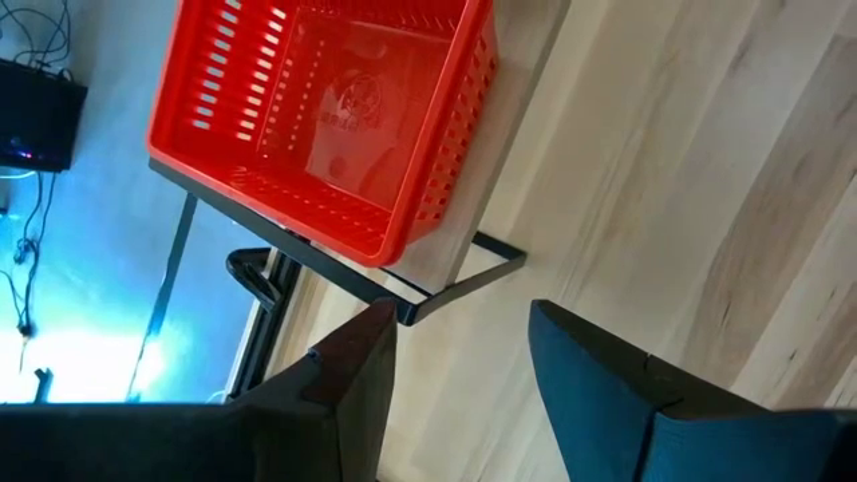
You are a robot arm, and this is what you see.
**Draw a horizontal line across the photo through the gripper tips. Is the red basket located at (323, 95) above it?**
Yes.

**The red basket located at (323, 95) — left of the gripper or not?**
Yes

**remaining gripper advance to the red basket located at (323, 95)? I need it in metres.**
Approximately 0.16 metres.

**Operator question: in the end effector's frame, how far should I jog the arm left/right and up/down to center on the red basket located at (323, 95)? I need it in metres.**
0.07 metres to the left, 0.05 metres up.

